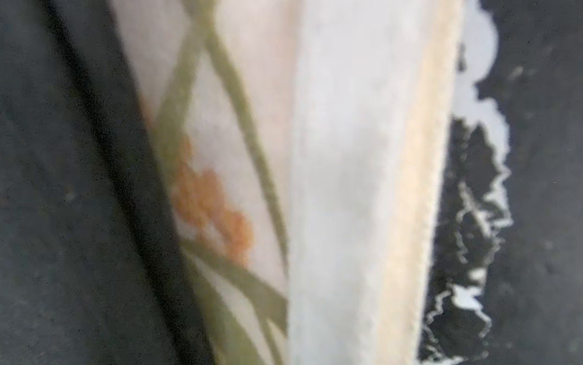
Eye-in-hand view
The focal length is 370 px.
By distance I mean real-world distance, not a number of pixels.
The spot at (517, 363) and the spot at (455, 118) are 2 inches apart.
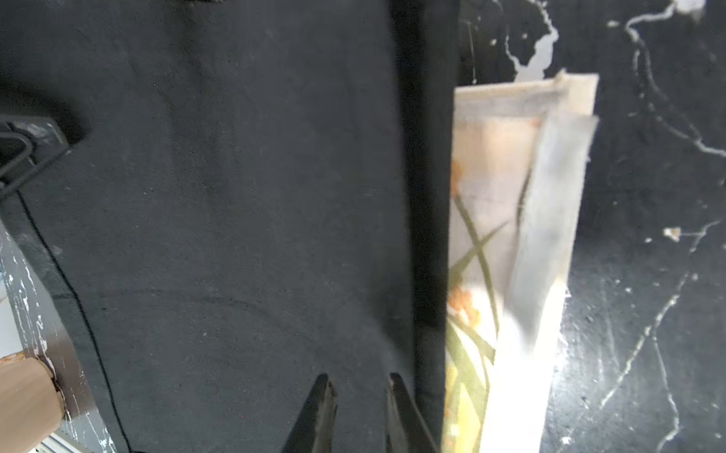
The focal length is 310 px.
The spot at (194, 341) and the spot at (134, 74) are 6 inches apart.
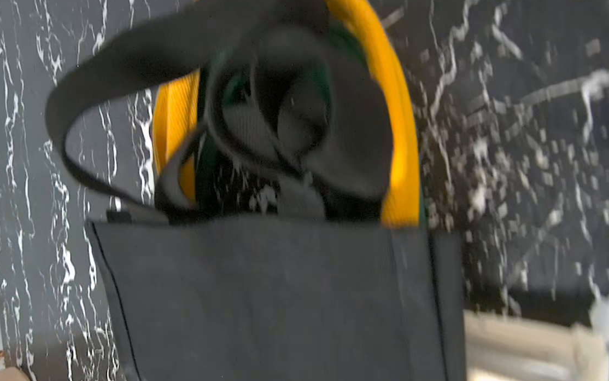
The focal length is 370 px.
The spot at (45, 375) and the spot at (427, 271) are 22 inches apart.
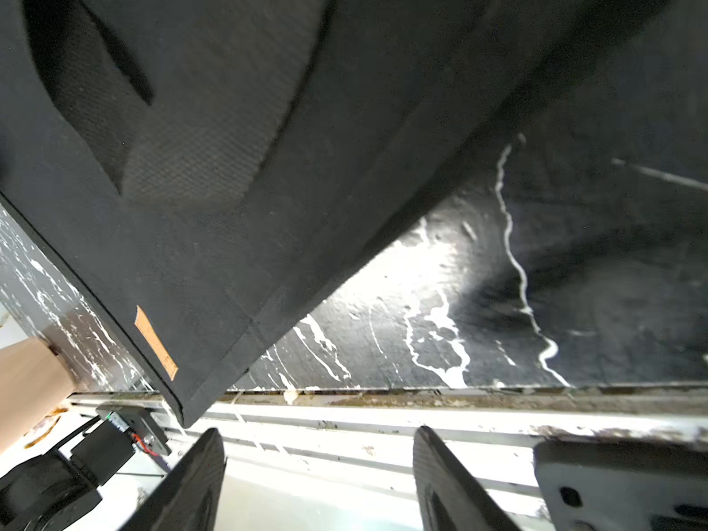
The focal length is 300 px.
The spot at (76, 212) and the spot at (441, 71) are 10 inches apart.
